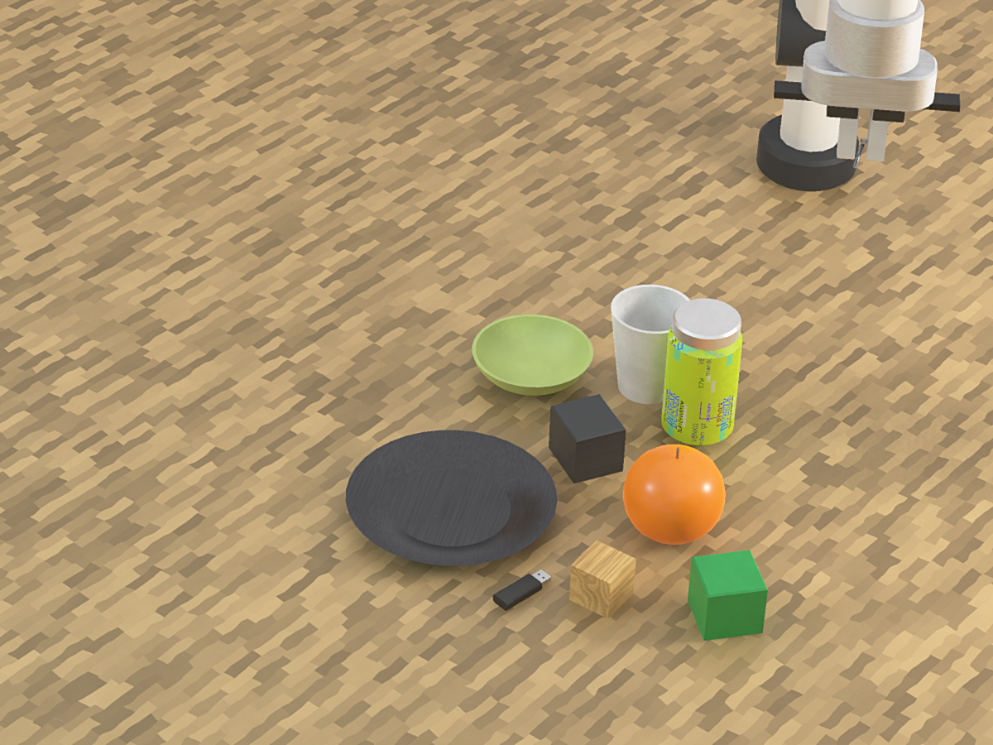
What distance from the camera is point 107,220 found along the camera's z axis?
258.4 centimetres

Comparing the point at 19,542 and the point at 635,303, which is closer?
the point at 19,542

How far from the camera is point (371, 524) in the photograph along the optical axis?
2.227 meters

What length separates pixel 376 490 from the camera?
7.434ft

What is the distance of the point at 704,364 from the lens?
2.281 metres

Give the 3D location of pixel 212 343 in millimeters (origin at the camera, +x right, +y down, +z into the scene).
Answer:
(-251, -26, 2437)

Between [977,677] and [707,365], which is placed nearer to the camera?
[977,677]

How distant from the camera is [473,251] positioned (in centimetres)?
256.1

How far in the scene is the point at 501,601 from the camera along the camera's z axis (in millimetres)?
2167

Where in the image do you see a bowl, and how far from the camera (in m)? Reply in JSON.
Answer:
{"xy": [532, 353], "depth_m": 2.431}

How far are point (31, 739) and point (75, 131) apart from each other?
83.9cm

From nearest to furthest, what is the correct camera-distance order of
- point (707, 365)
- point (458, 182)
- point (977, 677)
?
1. point (977, 677)
2. point (707, 365)
3. point (458, 182)

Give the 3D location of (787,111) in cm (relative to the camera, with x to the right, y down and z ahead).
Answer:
(27.9, -25.0, 264.1)

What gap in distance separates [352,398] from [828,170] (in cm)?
55.8

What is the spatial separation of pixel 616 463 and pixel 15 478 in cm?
49.9

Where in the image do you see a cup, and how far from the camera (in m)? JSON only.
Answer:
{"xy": [643, 339], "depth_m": 2.332}

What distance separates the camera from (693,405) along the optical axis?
230.7cm

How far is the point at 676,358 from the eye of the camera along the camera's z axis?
2.291 metres

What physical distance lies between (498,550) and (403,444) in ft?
0.506
